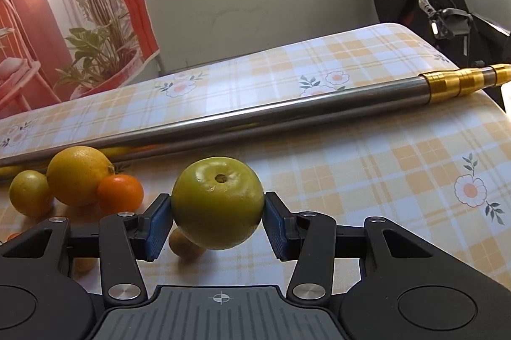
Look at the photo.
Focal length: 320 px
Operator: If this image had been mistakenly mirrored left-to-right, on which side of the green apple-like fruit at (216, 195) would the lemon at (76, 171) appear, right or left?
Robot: Right.
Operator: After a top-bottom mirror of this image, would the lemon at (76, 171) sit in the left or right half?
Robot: Left.
